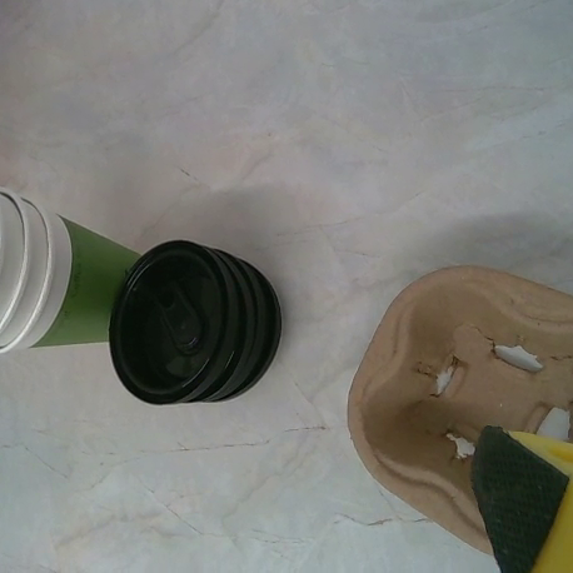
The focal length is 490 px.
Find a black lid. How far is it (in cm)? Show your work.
Pixel: (175, 315)
Opposite edges: (151, 402), (198, 246)
Span in the image = √((198 − 151)² + (402 − 246)²) = 163 px
Physical span ≈ 8.9 cm
Depth = focal length × physical span / span in the image = 490 × 8.9 / 163 = 26.8 cm
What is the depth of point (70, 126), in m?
0.443
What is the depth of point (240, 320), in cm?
25.7
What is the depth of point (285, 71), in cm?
33.0
